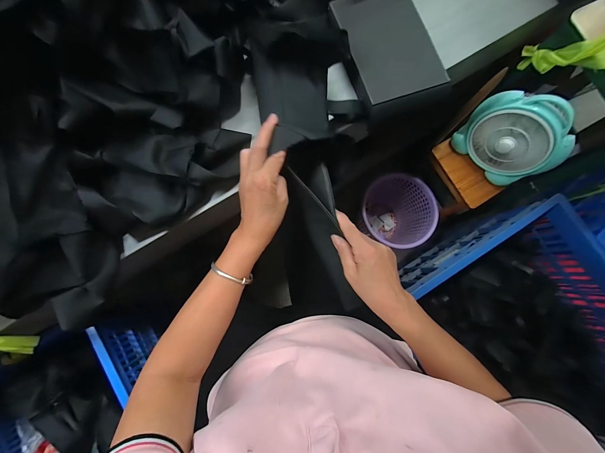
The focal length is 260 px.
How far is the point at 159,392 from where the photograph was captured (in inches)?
11.83

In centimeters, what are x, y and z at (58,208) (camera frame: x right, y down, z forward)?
(-34.1, -2.5, 36.9)

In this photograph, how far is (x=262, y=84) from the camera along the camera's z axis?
42.3 cm

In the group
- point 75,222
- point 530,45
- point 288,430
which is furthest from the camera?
point 530,45

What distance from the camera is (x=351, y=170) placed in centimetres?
87.8

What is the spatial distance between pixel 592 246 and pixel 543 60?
53.5cm

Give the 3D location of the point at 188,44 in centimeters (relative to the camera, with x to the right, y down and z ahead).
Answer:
(-16.0, -25.5, 36.9)

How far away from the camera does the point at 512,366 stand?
785mm

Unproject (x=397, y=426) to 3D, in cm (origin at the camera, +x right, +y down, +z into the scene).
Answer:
(8.0, 16.8, 22.1)

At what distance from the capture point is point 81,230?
37.4 cm

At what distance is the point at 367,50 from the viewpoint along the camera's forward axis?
1.571ft

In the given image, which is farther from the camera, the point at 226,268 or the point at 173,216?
the point at 173,216

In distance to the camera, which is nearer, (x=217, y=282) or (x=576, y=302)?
(x=217, y=282)

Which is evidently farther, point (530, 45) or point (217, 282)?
point (530, 45)

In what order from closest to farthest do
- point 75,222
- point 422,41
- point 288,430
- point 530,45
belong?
point 288,430, point 75,222, point 422,41, point 530,45

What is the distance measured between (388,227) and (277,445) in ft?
3.47

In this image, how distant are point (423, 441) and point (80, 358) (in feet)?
2.26

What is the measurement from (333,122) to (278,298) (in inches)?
15.59

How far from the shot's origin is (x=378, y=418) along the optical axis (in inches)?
9.16

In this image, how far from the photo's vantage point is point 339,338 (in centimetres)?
39.9

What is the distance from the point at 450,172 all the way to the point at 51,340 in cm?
108.8

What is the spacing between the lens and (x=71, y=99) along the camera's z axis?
341mm

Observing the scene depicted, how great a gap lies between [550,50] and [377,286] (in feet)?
2.35
